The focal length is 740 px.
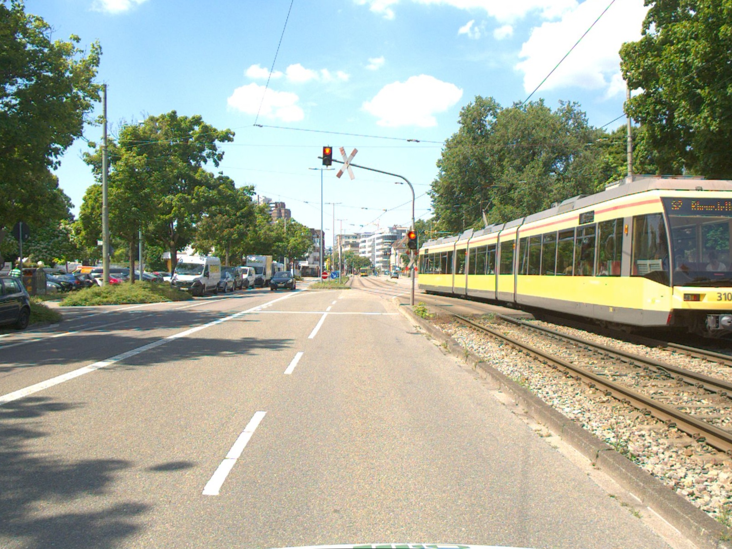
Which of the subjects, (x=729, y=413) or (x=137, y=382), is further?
(x=137, y=382)

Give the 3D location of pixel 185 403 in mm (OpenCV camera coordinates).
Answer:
(-2093, 1423, 8602)

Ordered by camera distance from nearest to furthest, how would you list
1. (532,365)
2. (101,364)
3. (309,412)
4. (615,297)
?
(309,412) → (101,364) → (532,365) → (615,297)

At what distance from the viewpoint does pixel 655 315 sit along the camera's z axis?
15.0 m

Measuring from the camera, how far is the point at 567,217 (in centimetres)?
2083

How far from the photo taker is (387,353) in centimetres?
1437

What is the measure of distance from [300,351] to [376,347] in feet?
6.20

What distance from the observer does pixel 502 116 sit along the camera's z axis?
70970mm

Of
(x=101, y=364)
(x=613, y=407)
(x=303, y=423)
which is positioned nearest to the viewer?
(x=303, y=423)

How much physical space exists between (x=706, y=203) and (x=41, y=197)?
125 feet

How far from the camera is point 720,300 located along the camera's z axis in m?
14.0

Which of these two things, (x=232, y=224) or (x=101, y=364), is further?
(x=232, y=224)

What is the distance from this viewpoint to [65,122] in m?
22.3

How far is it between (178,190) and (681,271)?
40.8m

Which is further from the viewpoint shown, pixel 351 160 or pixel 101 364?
pixel 351 160

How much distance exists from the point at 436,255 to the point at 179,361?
3371 centimetres

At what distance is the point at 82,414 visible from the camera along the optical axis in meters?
7.80

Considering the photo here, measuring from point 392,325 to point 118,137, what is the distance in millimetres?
27418

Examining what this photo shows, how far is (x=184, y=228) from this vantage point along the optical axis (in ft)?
167

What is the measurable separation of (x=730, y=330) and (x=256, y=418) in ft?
34.1

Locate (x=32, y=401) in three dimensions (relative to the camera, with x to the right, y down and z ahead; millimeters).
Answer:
(-3797, 1376, 8440)

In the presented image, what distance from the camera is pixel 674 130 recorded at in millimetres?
27957

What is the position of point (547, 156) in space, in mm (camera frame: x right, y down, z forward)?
(17201, -10597, 69617)
